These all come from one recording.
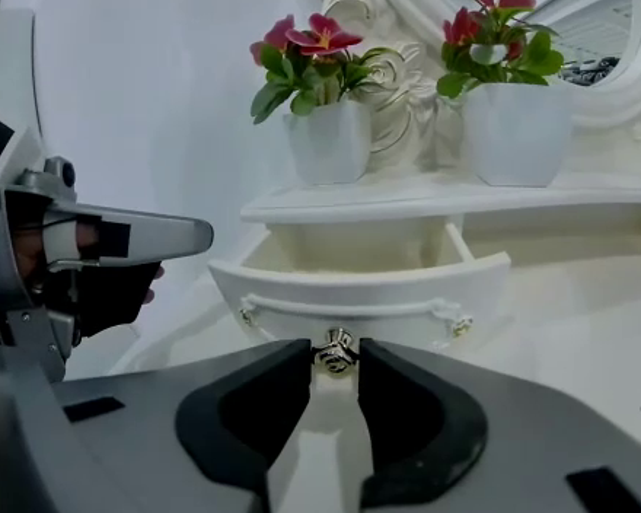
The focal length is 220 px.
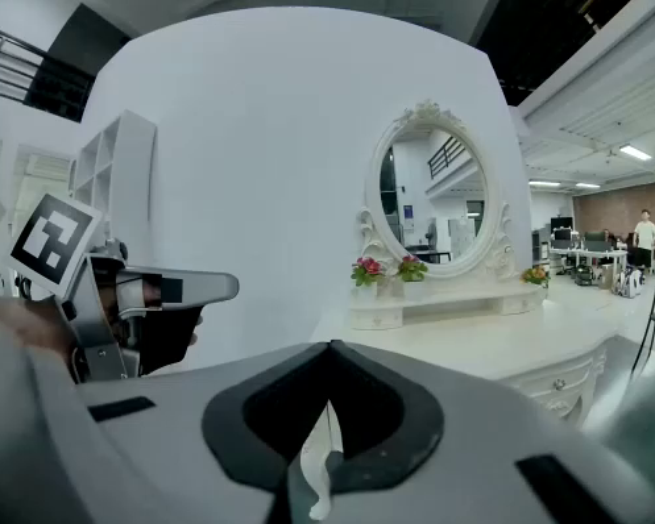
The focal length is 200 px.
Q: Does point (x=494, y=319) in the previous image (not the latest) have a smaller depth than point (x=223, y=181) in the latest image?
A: Yes.
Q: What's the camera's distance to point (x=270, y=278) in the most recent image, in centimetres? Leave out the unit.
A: 82.6
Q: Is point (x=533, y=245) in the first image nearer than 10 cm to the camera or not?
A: No.
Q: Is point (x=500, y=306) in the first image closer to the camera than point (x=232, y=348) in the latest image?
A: Yes.
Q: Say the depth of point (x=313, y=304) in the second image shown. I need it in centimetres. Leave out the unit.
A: 81.4
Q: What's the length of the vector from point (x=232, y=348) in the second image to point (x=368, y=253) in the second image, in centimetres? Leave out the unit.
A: 78.9
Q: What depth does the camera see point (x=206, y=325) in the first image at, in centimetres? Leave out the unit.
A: 21.1
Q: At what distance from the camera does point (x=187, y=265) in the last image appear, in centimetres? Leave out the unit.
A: 89.2
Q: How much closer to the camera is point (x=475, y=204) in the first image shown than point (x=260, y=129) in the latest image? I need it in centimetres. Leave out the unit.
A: 63.9
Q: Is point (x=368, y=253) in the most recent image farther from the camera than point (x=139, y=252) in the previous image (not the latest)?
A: Yes.
